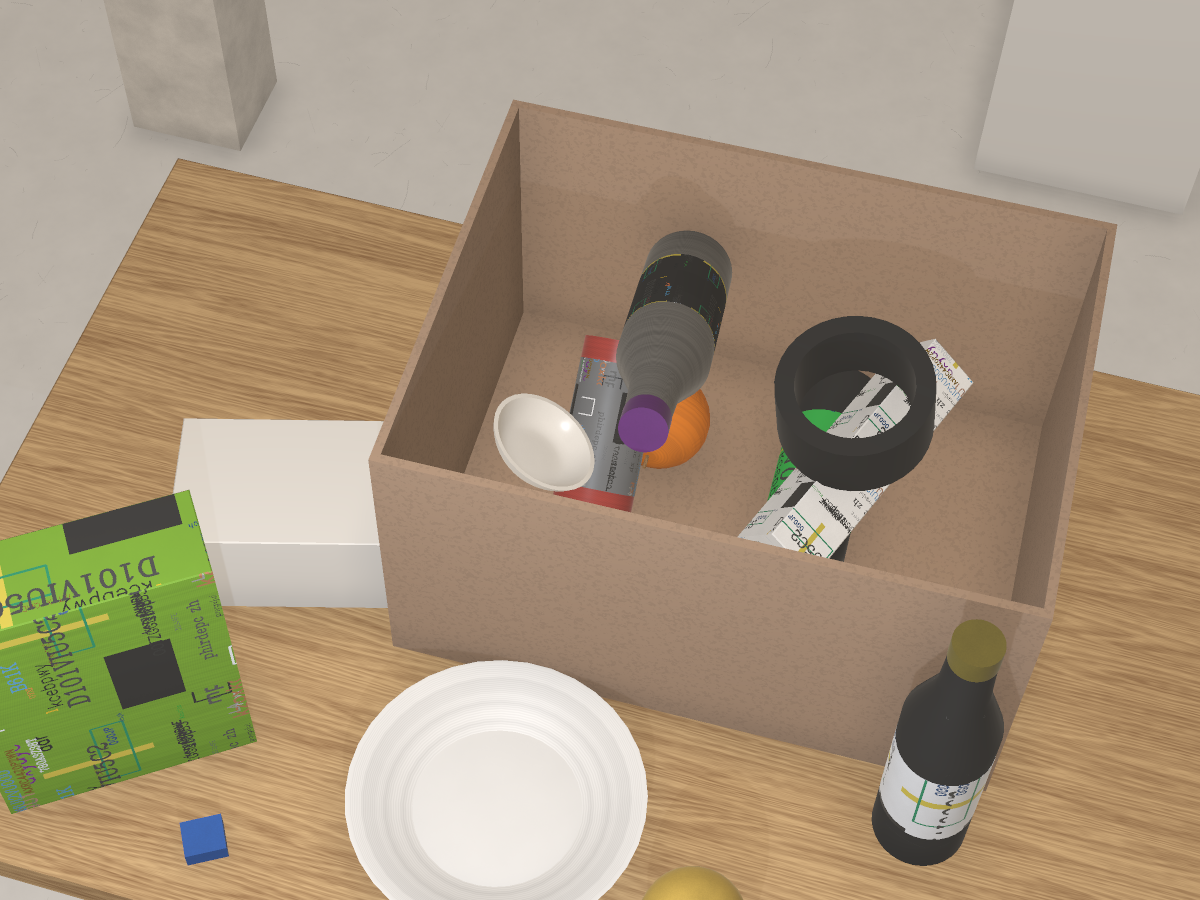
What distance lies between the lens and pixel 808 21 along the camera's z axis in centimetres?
283.7

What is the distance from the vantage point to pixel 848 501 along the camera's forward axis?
1329mm

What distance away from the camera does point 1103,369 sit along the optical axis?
2505 mm

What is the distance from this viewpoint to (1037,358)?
1.44m

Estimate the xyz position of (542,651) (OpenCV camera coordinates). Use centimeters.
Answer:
(-3.7, 13.0, 134.0)

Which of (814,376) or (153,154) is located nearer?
(814,376)

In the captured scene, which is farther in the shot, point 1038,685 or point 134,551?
point 1038,685

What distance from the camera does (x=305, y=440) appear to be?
4.539ft

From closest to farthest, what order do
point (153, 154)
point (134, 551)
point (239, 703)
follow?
point (134, 551) < point (239, 703) < point (153, 154)

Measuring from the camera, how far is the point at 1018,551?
1.44 m

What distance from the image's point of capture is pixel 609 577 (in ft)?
4.08

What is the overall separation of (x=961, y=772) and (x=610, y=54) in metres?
1.76

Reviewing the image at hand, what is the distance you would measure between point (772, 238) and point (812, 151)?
1324 mm

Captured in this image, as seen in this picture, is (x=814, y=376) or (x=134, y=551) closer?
(x=134, y=551)

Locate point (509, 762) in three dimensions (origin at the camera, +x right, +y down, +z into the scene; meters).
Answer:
(-0.058, 0.201, 1.337)

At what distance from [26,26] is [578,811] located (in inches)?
72.98

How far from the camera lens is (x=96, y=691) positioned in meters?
1.23

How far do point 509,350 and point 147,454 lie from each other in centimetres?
27.1

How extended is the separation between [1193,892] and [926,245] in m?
0.45

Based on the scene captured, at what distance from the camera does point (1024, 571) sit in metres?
1.35

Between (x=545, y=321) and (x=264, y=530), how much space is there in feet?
1.00

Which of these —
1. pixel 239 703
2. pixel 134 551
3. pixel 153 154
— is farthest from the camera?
pixel 153 154

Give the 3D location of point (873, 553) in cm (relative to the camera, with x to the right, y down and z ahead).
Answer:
(18.9, 7.1, 143.3)
